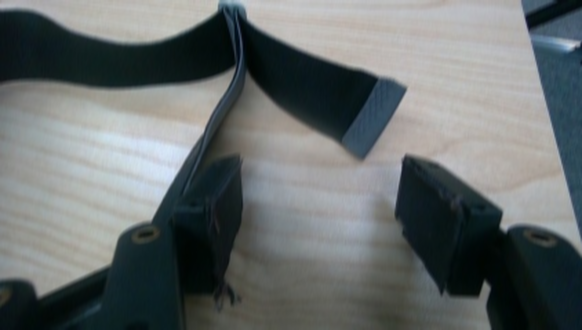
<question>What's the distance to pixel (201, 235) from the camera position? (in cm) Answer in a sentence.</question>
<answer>The picture puts pixel (201, 235) at a depth of 6.6 cm.</answer>
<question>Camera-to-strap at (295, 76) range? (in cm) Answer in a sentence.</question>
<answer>From where the picture was taken, the strap at (295, 76) is about 12.2 cm away.</answer>
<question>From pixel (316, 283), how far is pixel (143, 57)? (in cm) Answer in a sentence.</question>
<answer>Pixel (316, 283) and pixel (143, 57) sit about 11.5 cm from each other.</answer>
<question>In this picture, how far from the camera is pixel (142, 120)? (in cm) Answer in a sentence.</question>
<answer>By my estimate, pixel (142, 120) is 13.1 cm from the camera.</answer>
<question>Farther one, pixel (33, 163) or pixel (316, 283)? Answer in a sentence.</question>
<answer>As for pixel (33, 163) and pixel (316, 283), the farther away is pixel (33, 163).</answer>
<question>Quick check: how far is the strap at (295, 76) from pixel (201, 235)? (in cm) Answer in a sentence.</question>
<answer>A string stretched from the strap at (295, 76) to pixel (201, 235) would measure 7.9 cm.</answer>
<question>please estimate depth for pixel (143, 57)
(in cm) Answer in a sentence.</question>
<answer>By my estimate, pixel (143, 57) is 12.9 cm from the camera.</answer>
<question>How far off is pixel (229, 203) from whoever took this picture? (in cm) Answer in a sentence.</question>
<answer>In this image, the depth of pixel (229, 203) is roughly 8.0 cm.</answer>
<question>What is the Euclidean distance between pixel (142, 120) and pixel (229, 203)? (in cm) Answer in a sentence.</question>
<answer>A straight line from pixel (142, 120) to pixel (229, 203) would be 7.6 cm long.</answer>
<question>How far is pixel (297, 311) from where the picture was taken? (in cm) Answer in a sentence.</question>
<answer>Relative to the camera, pixel (297, 311) sits at a depth of 9.4 cm.</answer>
